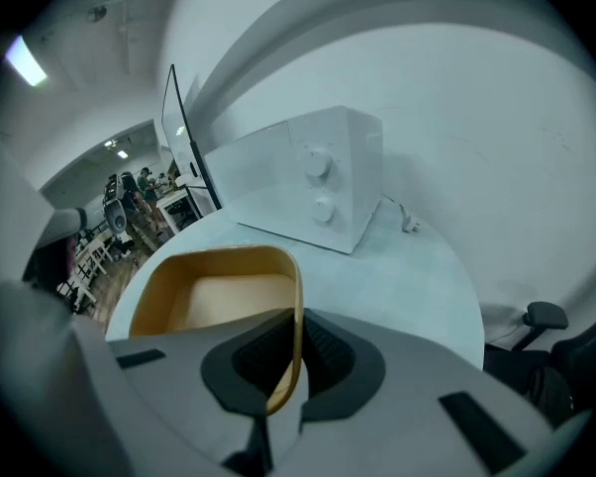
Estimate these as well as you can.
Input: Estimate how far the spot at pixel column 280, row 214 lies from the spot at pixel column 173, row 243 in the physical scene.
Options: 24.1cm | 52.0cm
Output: 52.0cm
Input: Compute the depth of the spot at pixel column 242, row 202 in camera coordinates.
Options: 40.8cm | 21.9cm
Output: 40.8cm
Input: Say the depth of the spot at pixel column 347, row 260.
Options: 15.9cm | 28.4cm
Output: 28.4cm
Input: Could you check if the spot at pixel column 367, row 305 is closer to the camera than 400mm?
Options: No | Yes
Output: Yes
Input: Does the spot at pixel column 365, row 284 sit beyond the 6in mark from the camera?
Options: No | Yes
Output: Yes
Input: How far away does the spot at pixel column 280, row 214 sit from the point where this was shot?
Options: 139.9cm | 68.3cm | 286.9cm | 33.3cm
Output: 33.3cm
